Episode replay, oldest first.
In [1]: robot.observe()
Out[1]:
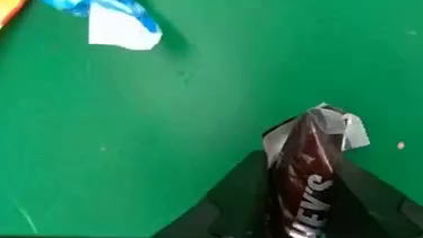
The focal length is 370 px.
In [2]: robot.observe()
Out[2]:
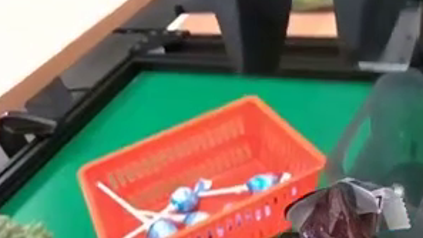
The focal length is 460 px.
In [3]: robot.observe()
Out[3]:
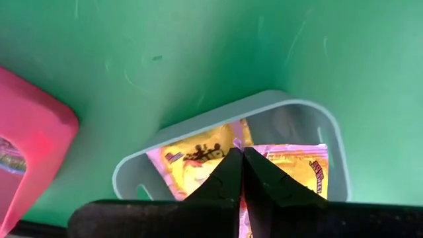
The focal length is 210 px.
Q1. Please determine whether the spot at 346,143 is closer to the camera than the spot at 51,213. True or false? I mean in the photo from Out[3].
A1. true

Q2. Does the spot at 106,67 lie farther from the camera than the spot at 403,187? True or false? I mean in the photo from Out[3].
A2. false

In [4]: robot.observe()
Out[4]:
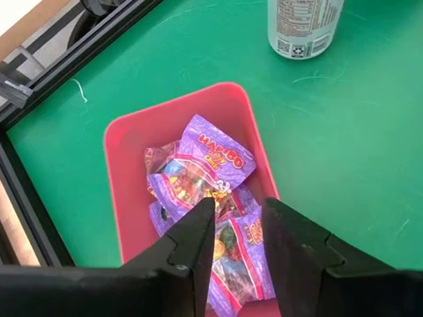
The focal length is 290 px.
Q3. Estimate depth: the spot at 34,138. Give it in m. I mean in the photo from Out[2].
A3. 0.493 m

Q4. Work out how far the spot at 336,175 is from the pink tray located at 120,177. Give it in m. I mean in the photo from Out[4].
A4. 0.195 m

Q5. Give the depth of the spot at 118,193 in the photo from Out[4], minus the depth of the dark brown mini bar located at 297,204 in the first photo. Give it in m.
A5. 0.152 m

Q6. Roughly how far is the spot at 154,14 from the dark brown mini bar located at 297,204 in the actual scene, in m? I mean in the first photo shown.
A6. 0.069 m

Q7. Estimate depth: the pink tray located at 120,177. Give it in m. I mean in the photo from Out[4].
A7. 0.247 m

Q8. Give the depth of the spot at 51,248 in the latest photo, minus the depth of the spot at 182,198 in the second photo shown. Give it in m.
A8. -0.079 m

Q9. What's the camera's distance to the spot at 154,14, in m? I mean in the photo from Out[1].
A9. 0.112 m

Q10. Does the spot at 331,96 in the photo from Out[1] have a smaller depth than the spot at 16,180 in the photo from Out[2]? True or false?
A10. true

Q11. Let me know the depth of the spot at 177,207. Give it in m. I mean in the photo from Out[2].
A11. 0.355 m

